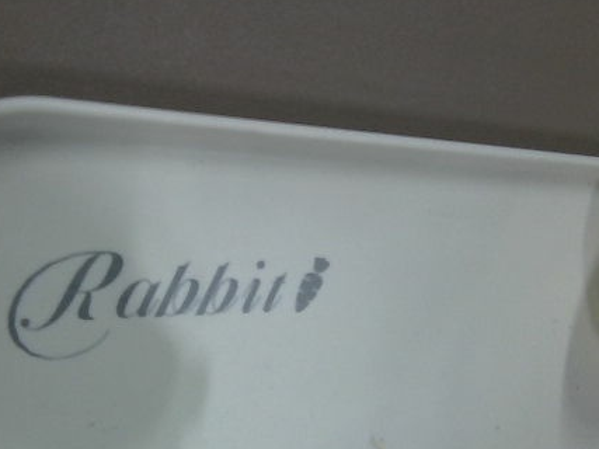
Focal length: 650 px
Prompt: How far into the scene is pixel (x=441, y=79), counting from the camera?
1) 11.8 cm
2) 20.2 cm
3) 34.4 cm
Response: 2

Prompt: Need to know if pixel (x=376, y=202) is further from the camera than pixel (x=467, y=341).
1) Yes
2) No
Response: 2

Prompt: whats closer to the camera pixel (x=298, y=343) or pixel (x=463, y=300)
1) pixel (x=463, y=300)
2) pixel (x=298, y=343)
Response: 2

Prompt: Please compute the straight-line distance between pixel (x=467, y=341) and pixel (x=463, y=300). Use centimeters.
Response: 1.6 cm

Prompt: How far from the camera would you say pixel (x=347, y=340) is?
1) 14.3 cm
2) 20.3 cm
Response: 2

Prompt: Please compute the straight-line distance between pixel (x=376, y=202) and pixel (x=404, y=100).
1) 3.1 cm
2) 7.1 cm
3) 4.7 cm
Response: 1

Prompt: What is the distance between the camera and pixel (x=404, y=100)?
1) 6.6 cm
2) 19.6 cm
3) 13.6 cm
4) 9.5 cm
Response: 2

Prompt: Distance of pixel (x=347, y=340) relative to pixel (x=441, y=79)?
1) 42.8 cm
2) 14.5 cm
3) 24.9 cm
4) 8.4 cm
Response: 4

